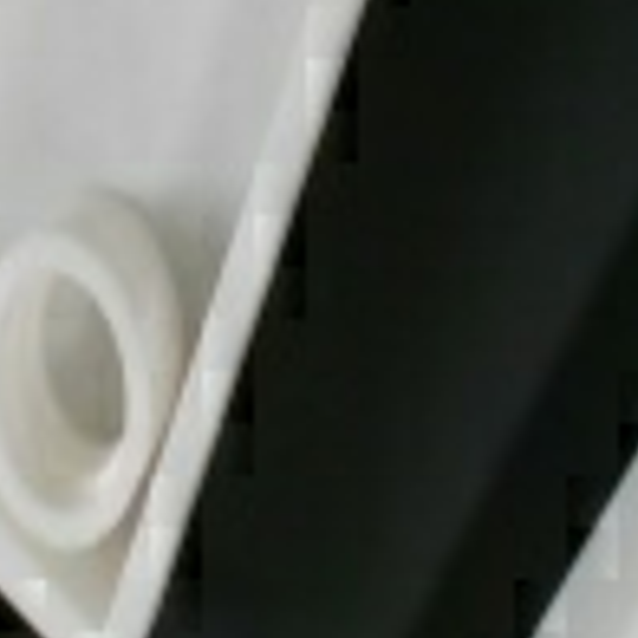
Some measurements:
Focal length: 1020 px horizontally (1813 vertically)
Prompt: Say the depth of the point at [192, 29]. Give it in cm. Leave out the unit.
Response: 19.4

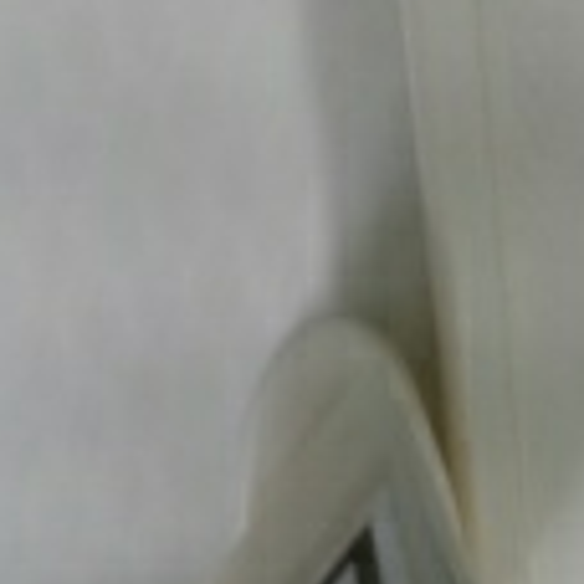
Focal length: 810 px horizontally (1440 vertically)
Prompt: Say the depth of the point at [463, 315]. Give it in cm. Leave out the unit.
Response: 10.9

